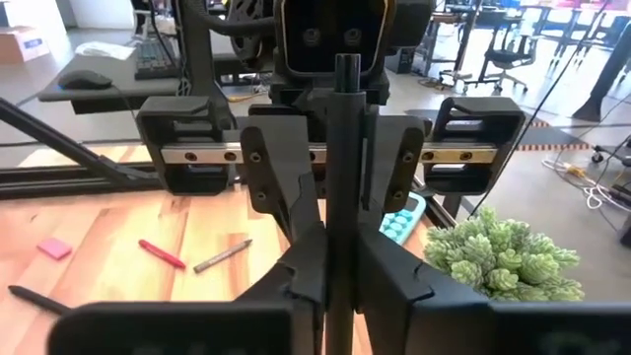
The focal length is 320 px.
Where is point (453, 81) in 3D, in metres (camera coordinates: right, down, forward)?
(1.964, -1.392, 4.521)

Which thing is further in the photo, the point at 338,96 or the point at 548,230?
the point at 548,230

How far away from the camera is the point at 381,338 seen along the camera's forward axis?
3.14 inches

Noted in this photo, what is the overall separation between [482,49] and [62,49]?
599.5 centimetres

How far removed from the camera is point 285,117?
0.461 ft

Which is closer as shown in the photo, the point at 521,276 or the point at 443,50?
the point at 521,276

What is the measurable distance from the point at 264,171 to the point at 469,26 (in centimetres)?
515.3

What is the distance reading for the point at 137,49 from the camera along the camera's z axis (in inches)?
43.81

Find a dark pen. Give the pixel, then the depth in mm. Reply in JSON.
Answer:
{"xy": [346, 187], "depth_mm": 91}

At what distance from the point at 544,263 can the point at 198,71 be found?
48.5 centimetres

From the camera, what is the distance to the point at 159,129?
0.523ft

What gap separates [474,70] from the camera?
4.648m

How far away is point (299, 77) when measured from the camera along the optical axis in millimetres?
159

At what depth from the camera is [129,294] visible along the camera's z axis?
377 millimetres

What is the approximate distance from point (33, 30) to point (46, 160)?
5.156 metres

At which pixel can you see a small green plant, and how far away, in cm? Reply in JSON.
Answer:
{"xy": [498, 261], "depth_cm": 27.3}

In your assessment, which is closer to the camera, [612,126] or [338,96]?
[338,96]

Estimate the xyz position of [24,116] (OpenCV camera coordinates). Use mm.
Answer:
(-427, -93, 469)

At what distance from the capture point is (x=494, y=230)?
297 millimetres
